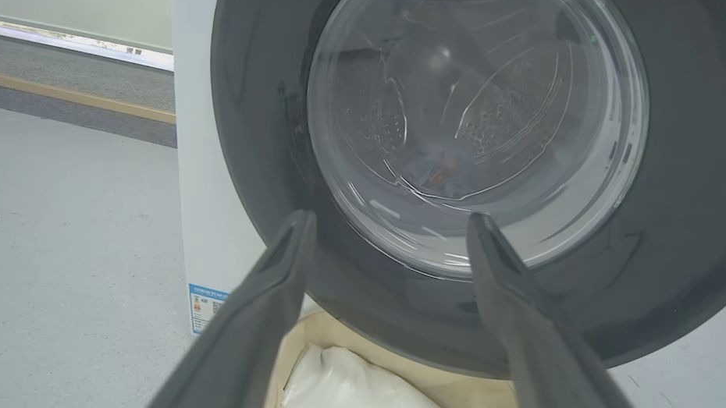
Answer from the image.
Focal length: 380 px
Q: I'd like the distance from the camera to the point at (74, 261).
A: Approximately 0.807 m.
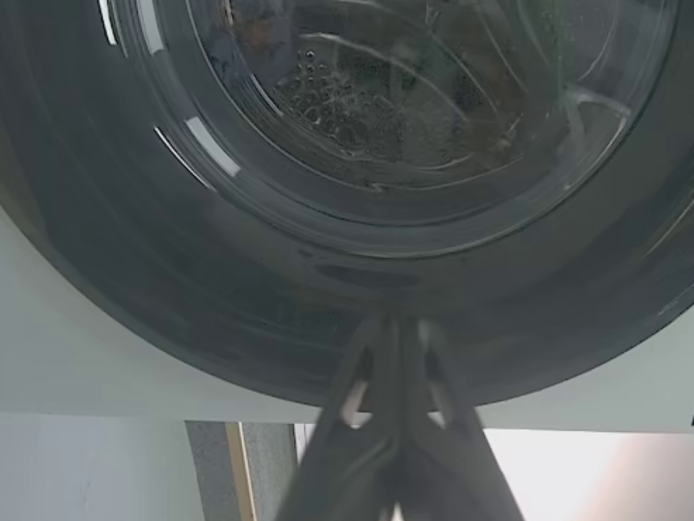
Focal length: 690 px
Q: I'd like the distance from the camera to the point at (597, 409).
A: Approximately 0.432 m.
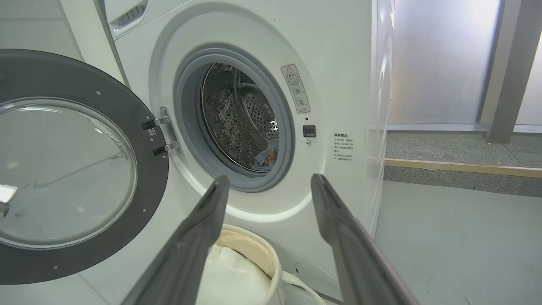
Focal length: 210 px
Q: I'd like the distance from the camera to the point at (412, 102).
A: Approximately 1.066 m.
